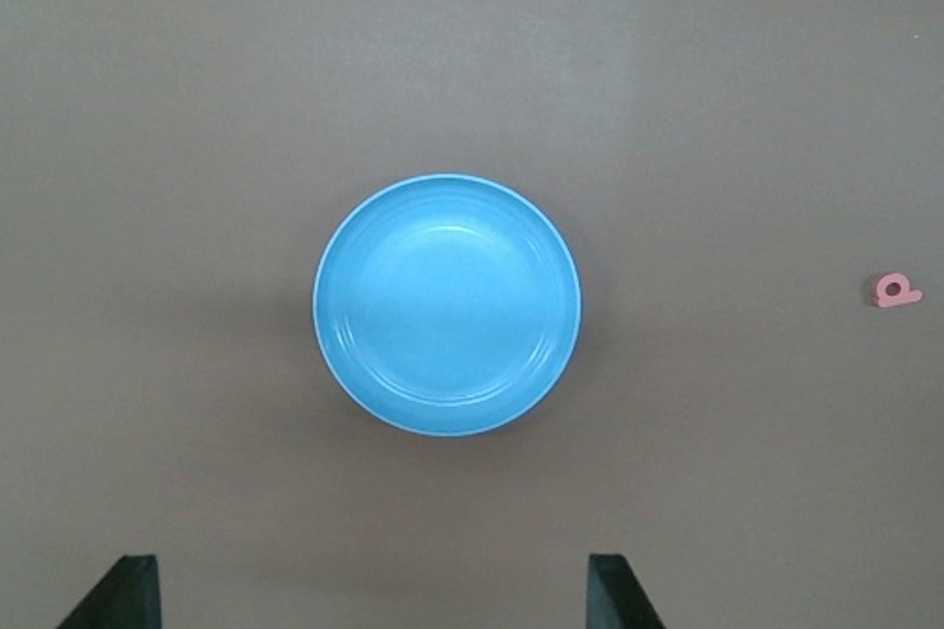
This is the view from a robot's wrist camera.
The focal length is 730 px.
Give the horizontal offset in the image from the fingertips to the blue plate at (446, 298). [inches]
1.1 in right
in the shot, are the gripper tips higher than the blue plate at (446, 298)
no
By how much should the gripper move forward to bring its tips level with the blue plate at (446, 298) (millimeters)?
about 395 mm
